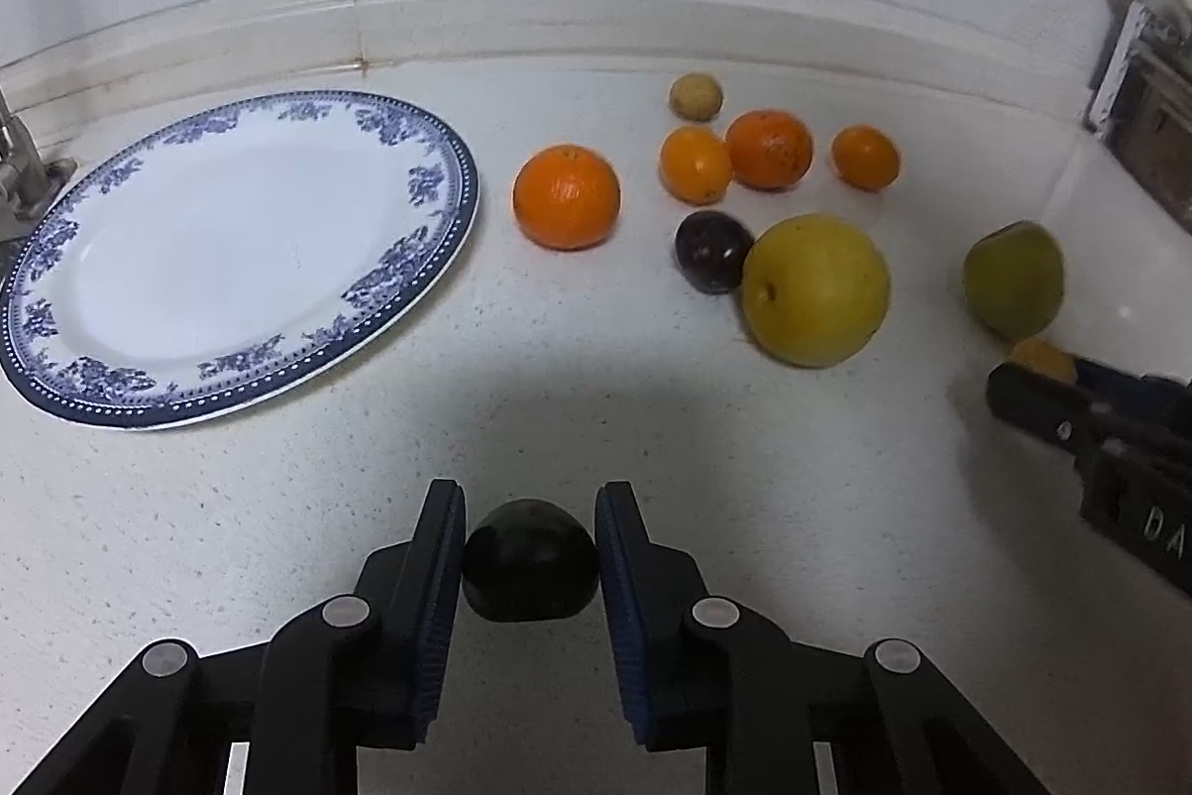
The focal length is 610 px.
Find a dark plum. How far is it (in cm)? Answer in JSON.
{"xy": [712, 252], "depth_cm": 20.0}
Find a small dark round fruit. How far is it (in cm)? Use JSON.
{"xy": [529, 561], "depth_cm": 11.3}
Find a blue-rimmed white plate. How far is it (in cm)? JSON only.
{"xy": [141, 400], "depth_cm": 15.9}
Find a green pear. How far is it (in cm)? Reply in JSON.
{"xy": [1015, 279], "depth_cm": 18.0}
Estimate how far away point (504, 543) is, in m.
0.12
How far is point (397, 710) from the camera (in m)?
0.06
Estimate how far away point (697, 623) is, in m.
0.07
